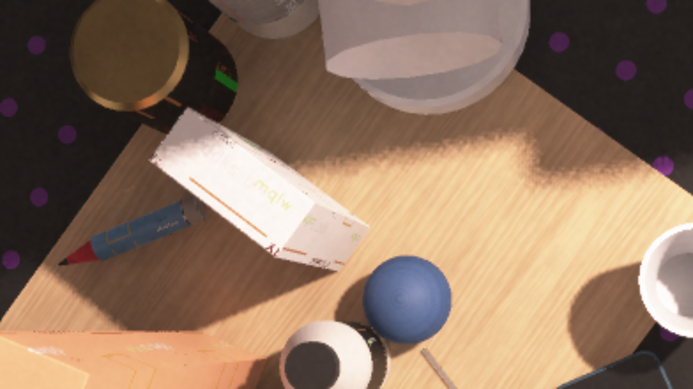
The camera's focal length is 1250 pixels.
> How far away does the box at (258,193) sit from the point where this was shot (cm)?
Looks like 67.5 cm.
> Looking at this photo, what's the depth of the surface at (343,347) (cm)?
Maybe 72.8 cm.
> Where along the depth axis is the surface at (324,375), counting from the camera (cm)?
Around 70.7 cm.
> What depth does the camera see the surface at (368,167) at (cm)?
Estimated at 83.3 cm.
> how far away is the surface at (669,250) from the camera in this shot
Give it in cm.
That's 75.3 cm.
> What depth would a depth sensor at the camera report for the surface at (571,343) (cm)?
79.4 cm, roughly.
> Now find how far the surface at (343,347) is from the box at (258,193). Give it in cm.
About 11.4 cm.
